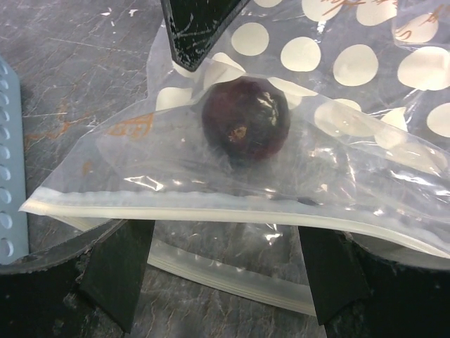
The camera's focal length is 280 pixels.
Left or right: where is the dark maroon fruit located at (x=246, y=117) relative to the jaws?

right

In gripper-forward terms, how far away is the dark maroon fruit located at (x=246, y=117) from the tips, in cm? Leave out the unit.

3.9

